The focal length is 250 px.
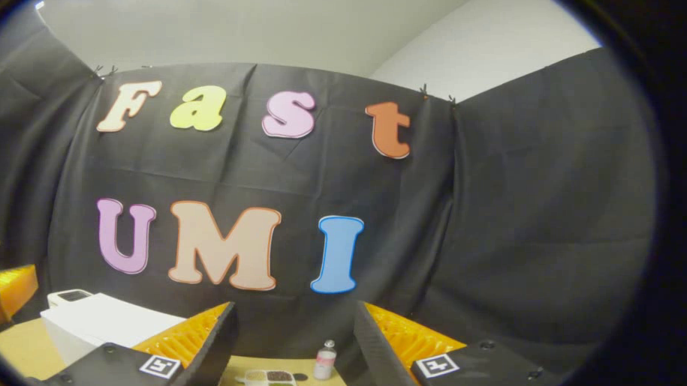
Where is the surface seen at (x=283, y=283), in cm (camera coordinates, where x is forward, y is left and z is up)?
(70.1, 18.3, -33.0)

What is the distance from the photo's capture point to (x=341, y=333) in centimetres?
73.1

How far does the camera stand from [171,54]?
1.577 metres

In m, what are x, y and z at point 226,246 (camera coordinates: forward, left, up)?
(0.664, 0.358, -0.191)

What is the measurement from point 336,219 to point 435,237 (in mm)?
400

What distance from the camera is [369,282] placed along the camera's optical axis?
788 millimetres

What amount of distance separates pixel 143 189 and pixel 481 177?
3.972 ft

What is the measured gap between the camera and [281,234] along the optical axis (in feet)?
2.382

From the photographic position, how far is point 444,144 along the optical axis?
3.174 ft

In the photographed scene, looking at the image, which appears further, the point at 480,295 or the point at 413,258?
the point at 413,258

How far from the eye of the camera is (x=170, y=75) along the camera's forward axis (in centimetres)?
71.9

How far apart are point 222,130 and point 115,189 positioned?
19.15 inches

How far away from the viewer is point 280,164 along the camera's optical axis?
770 millimetres

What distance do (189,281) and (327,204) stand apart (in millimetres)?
546

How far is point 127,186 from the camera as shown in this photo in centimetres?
59.4

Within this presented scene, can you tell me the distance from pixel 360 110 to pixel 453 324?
0.966m

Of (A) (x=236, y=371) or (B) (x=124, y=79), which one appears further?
(B) (x=124, y=79)

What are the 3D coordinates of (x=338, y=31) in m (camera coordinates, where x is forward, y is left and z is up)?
(1.737, -0.041, 1.675)

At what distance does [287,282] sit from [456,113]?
42.11 inches

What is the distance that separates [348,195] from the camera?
0.818m
